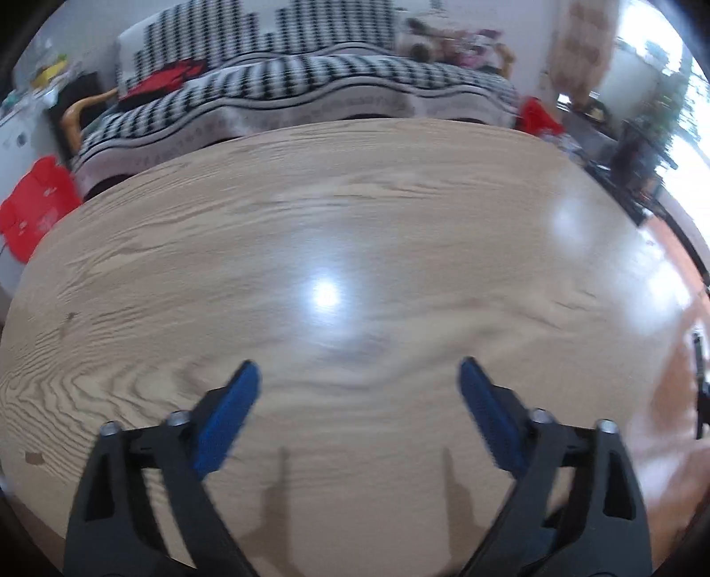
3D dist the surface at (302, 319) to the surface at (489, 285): 5.9in
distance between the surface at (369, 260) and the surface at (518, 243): 6.2in
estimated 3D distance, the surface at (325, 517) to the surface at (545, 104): 102.4in
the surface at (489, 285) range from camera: 8.1in
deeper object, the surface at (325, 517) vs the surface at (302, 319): The surface at (302, 319)
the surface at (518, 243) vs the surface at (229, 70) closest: The surface at (518, 243)
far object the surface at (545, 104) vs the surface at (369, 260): The surface at (545, 104)
